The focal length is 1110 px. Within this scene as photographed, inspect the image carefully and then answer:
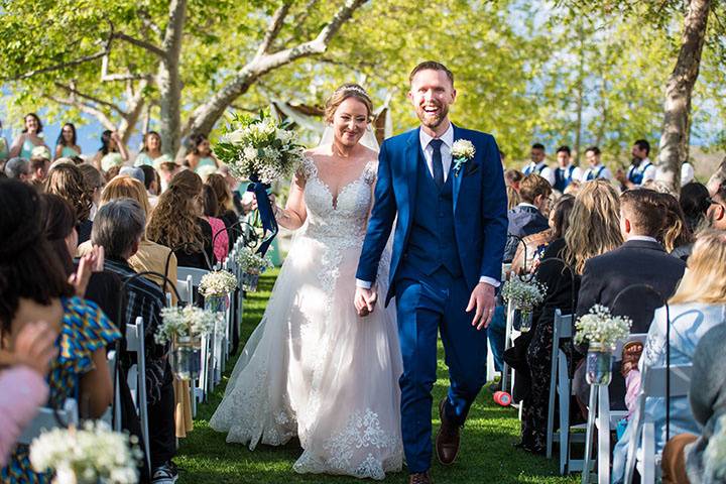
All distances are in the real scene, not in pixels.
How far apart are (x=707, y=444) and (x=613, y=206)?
3.21 m

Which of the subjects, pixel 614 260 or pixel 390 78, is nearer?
pixel 614 260

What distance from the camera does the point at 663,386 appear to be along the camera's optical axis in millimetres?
4828

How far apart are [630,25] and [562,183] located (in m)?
11.8

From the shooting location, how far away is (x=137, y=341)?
5.27 m

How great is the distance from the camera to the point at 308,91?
1240 inches

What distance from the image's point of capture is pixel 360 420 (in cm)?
664

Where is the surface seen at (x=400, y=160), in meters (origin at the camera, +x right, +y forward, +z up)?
(0.21, 6.27, 0.46)

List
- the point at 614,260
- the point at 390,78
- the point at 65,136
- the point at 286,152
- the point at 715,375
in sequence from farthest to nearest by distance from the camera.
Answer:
the point at 390,78, the point at 65,136, the point at 286,152, the point at 614,260, the point at 715,375

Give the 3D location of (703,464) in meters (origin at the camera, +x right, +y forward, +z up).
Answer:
(1.21, 3.96, -0.79)

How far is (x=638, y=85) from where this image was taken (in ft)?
112

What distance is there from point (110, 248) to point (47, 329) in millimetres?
2023

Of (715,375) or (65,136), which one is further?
(65,136)

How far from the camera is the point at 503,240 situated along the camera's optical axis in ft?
20.2

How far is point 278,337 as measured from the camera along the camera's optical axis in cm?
715

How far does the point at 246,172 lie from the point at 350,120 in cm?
75

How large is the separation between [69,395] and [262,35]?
2152 cm

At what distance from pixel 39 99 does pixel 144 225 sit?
1711cm

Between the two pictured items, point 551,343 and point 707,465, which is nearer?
point 707,465

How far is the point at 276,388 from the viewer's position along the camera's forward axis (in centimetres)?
708

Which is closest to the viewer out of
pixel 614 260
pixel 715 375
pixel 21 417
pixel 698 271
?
pixel 21 417

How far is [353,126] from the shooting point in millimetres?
7086

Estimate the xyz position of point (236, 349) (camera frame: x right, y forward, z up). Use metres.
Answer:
(-1.26, 11.09, -1.07)
